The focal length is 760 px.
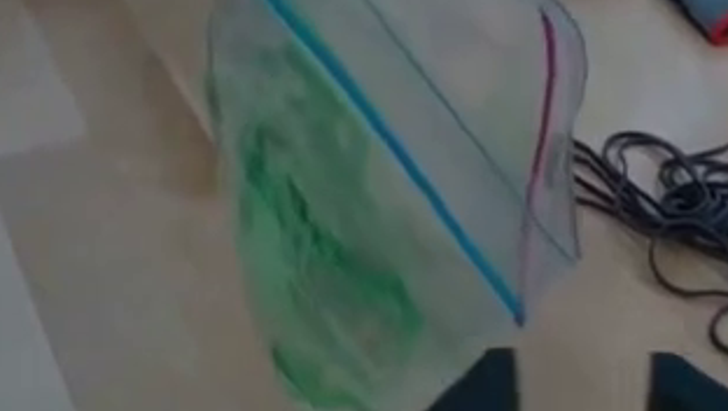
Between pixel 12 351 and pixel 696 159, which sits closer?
pixel 12 351

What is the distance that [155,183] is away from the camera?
0.34 meters

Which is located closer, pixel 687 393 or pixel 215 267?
pixel 687 393

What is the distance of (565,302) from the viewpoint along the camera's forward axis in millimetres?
302

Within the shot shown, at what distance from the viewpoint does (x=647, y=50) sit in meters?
0.44

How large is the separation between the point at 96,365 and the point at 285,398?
6.4 centimetres

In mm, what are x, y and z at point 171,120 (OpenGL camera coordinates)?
(-84, 37, -364)

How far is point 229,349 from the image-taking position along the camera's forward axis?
281mm

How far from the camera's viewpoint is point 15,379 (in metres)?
0.27

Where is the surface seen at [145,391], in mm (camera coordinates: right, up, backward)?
(-72, -63, -269)

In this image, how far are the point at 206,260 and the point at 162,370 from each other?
0.05 m

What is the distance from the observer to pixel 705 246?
322 millimetres

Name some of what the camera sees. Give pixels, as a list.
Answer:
- clear zipper bag (381, 89)

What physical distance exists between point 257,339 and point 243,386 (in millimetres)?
20

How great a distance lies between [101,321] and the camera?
28.8cm

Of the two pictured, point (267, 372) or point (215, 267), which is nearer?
point (267, 372)

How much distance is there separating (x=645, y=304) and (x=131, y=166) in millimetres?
224

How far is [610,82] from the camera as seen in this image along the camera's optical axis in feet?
1.34
